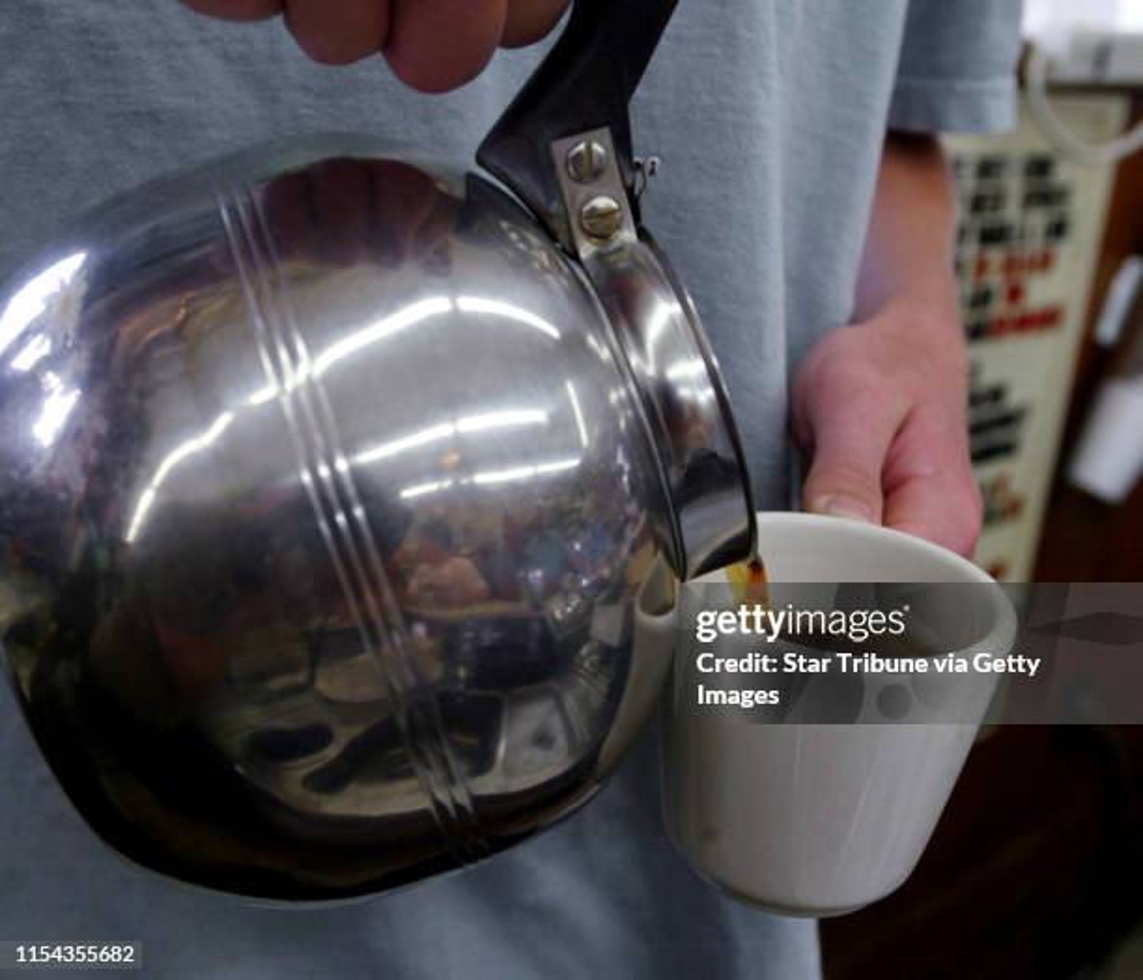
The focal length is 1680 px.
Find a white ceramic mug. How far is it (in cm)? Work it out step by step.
Position in the image: (824, 775)
Opposite edges: (753, 902), (917, 540)
Size in the image = sqrt((917 - 753)**2 + (902 - 540)**2) = 397 px
True size ~ 9.5 cm
Distance from the camera = focal length * true size / size in the image = 1680 * 9.5 / 397 = 40.2 cm
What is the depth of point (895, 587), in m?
0.431
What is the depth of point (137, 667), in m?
0.333
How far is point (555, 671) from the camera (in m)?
0.348
